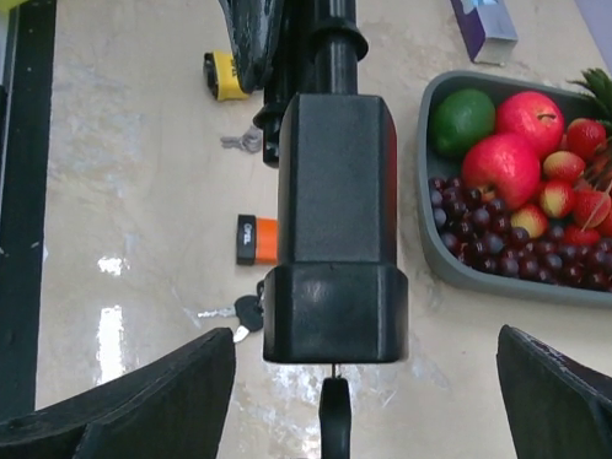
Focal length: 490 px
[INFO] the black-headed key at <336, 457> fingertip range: 0.06 m
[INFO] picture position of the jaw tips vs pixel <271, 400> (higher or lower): higher
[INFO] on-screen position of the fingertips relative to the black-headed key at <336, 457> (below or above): above
